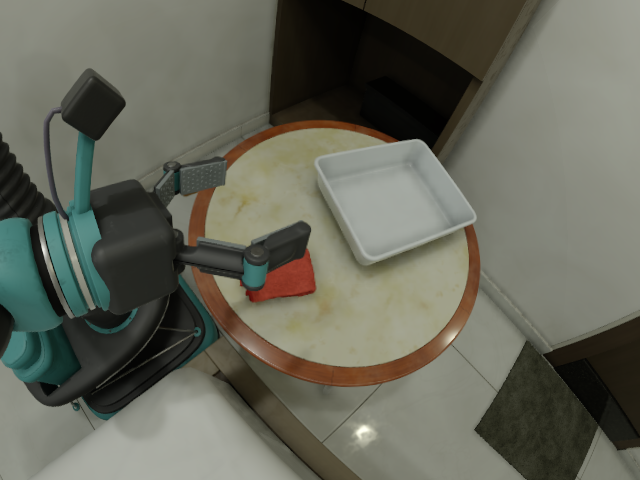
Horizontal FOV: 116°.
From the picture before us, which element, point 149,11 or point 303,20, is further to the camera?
point 303,20

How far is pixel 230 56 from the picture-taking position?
1.036 metres

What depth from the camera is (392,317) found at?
54.7 centimetres

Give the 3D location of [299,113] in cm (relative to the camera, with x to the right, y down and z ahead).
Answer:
(-10.2, -63.2, 148.6)

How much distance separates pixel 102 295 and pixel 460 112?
0.884 metres

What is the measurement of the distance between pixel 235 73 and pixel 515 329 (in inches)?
63.73

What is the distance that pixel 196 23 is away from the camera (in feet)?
2.686

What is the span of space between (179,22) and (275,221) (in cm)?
77.3

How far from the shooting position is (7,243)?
10.0cm

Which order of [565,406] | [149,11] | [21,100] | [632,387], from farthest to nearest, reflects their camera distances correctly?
1. [565,406]
2. [632,387]
3. [149,11]
4. [21,100]

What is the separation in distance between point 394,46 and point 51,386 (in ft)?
6.165

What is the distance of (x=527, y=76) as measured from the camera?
657 mm

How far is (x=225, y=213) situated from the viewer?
1.950 ft

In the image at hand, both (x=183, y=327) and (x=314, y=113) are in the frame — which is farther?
(x=314, y=113)

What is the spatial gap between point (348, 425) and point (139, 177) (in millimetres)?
1237

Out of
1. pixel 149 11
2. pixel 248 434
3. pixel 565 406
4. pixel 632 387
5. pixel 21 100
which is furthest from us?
pixel 565 406

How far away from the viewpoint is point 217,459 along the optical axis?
1.053 feet

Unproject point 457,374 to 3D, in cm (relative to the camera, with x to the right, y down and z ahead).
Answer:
(52.5, 51.3, 105.0)

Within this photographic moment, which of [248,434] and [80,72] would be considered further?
[80,72]

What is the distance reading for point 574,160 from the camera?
2.227 feet

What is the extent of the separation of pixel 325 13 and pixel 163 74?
2.438 ft

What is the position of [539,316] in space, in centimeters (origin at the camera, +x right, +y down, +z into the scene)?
(91.4, 31.8, 106.5)

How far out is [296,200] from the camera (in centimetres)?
63.6
